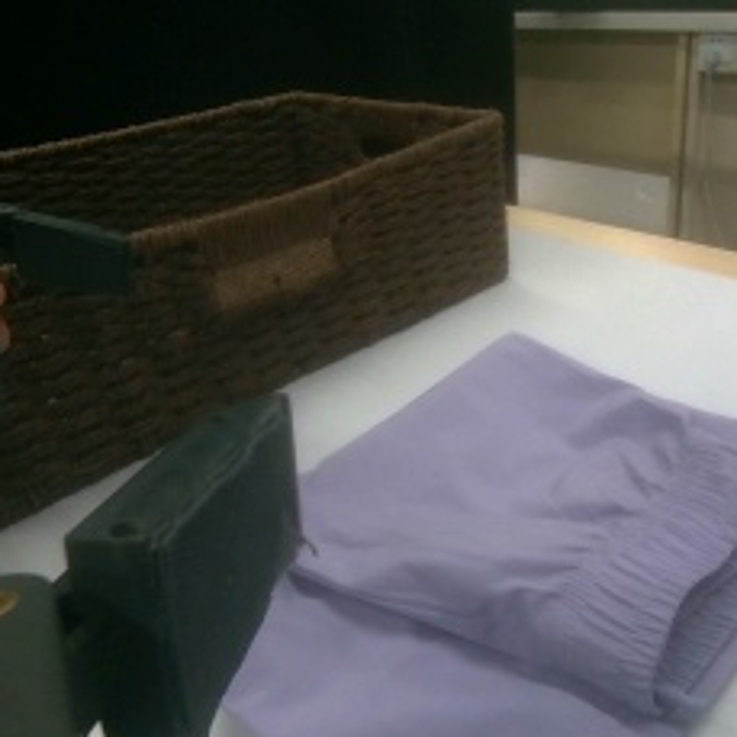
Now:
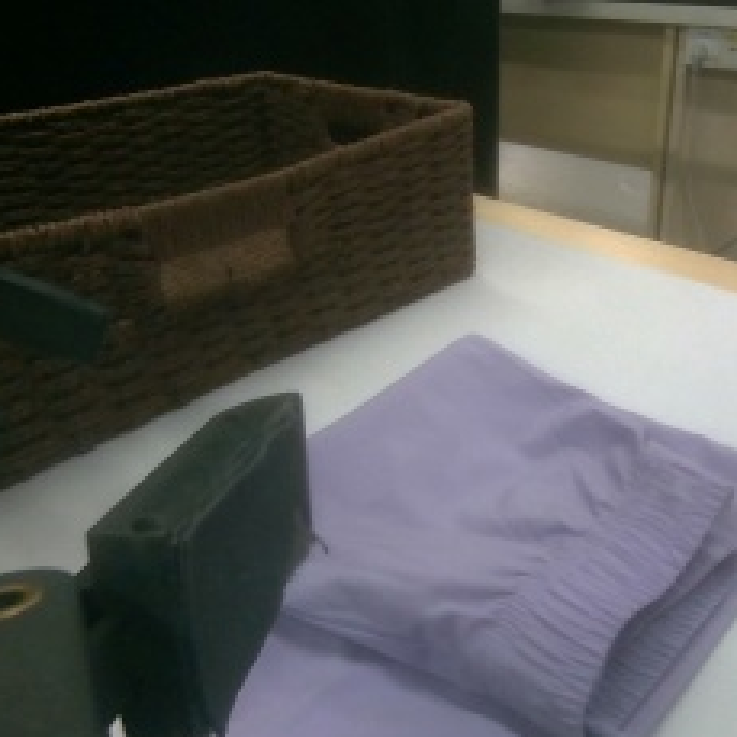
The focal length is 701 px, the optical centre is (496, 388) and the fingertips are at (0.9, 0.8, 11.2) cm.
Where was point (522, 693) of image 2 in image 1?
[592, 661]
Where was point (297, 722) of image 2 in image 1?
[370, 698]
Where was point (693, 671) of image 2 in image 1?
out of view
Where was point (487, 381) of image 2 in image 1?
[531, 376]
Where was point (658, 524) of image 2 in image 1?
[710, 503]
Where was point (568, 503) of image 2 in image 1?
[619, 486]
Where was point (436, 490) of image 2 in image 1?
[489, 479]
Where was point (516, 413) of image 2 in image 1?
[561, 405]
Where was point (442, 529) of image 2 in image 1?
[499, 514]
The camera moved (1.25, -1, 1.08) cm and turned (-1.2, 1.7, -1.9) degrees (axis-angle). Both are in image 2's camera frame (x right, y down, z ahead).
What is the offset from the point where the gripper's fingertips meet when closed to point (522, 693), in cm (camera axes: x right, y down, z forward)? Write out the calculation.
Same point in image 1: (592, 661)
Lens distortion: small
Corrected for the turn = (592, 661) rotated by (1.2, -1.7, 1.9) degrees = (561, 646)
Shift in y = 646 − 693 = -47 px
Pixels from centre = 646 − 388 = 258 px
Depth = (focal length × move down − pixels from centre × move ahead) / shift = (701 × (-1) − 258 × 1.08) / (-47) = (-701 − 278.64) / (-47) = -979.64 / (-47) = 20.8 cm
Right of the camera = (x − centre x) × depth / focal length = (522 − 496) × 20.8 / 701 = 0.8 cm
Down from the camera = (y − centre y) × depth / focal length = (693 − 388) × 20.8 / 701 = 9.0 cm
From the fingertips = (right, down, depth) − fingertips = (0.8, 9.0, 20.8) − (0.9, 0.8, 11.2) = (-0.1, 8.2, 9.6) cm
If I closed now, would that point be between the fingertips? no
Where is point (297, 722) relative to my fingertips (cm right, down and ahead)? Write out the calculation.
Same point in image 1: (370, 698)
Lens distortion: small
Corrected for the turn = (370, 698) rotated by (1.2, -1.7, 1.9) degrees = (340, 678)
Shift in y = 678 − 722 = -44 px
Pixels from centre = 678 − 388 = 290 px
Depth = (focal length × move down − pixels from centre × move ahead) / shift = (701 × (-1) − 290 × 1.08) / (-44) = (-701 − 313.2) / (-44) = -1014.2 / (-44) = 23.1 cm
Right of the camera ≈ -6.6 cm
Down from the camera ≈ 11.1 cm
From the fingertips = (right, down, depth) − fingertips = (-6.6, 11.1, 23.1) − (0.9, 0.8, 11.2) = (-7.5, 10.3, 11.9) cm
If I closed now, would that point be between the fingertips? no
